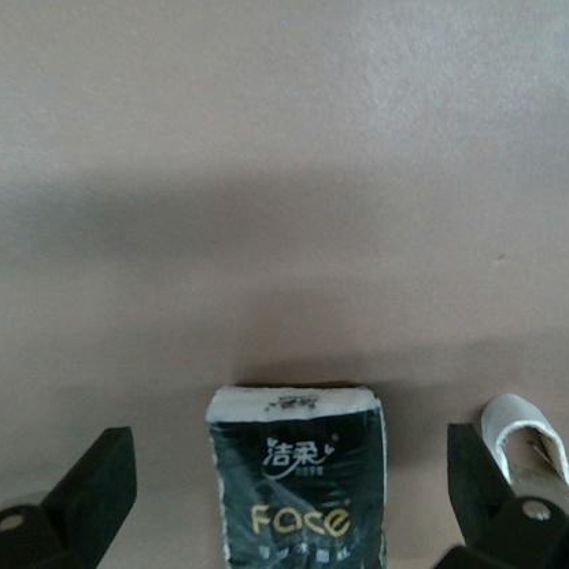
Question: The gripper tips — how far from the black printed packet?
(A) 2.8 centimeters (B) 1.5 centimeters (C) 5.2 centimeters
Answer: (B)

